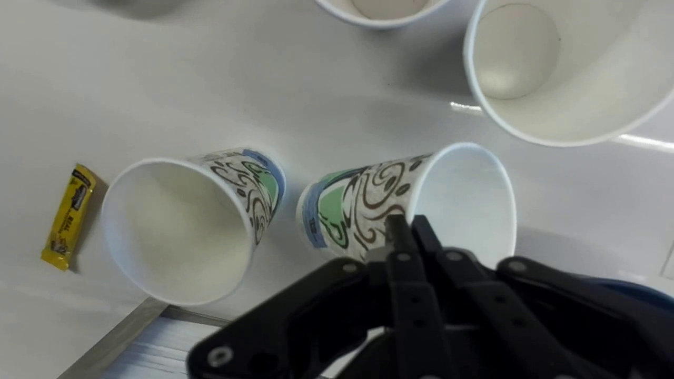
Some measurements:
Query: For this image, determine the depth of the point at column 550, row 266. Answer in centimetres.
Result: 30.8 centimetres
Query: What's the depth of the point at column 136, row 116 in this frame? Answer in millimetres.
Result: 322 millimetres
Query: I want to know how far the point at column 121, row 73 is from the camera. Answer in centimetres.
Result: 31.2 centimetres
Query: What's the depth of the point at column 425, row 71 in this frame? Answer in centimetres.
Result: 27.6 centimetres
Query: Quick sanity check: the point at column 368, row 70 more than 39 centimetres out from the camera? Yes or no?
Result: no
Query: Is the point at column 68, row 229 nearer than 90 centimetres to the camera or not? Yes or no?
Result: yes
